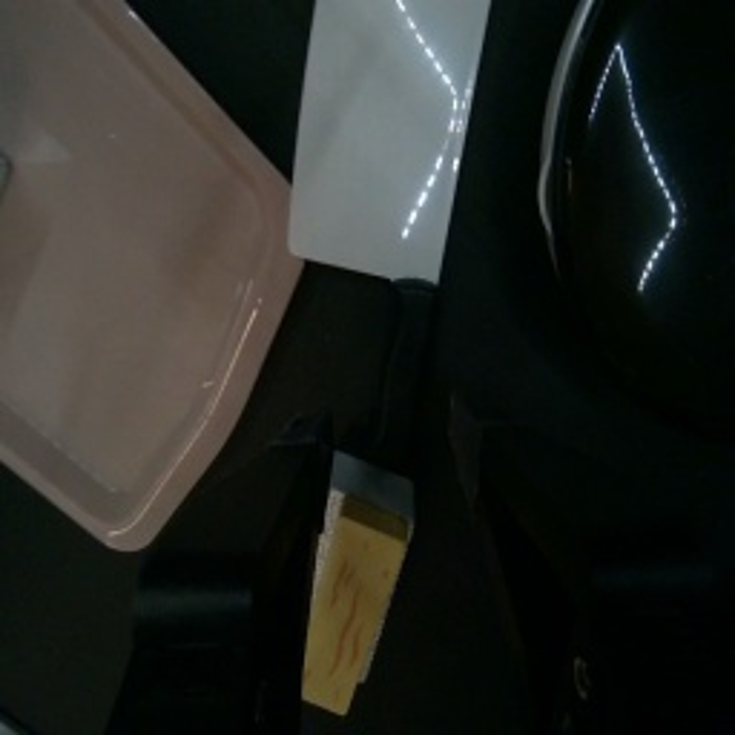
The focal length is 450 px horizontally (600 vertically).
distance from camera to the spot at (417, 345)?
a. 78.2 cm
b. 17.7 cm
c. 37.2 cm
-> b
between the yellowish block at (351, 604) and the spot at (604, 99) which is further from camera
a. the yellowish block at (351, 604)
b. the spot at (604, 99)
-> a
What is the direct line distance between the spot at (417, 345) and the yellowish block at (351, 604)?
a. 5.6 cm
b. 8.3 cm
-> b
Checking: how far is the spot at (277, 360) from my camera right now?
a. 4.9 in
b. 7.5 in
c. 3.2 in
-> b
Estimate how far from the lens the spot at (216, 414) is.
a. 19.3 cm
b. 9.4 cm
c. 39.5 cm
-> a
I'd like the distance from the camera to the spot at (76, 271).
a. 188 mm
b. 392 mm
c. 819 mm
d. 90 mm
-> a
